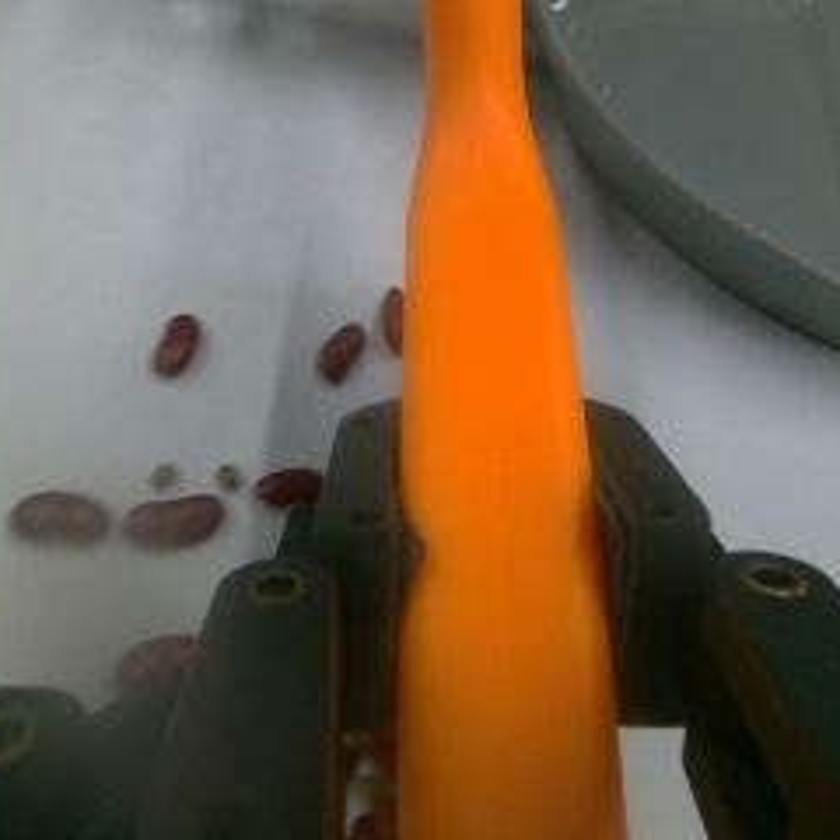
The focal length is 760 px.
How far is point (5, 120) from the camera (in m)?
0.180
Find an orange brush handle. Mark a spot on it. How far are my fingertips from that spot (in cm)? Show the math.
Where the fingertips would meet: at (475, 462), depth ≈ 11.2 cm
Orange brush handle: at (505, 771), depth ≈ 6.9 cm
Ahead = object depth - fingertip depth = 6.9 - 11.2 = -4.3 cm
Right of the fingertips ≈ -0.1 cm
Down from the fingertips ≈ 2.6 cm
Straight-line distance = √(ahead² + right² + down²) = √((-4.3)² + (-0.1)² + 2.6²) = 5.0 cm
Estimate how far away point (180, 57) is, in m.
0.201
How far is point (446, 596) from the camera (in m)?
0.077
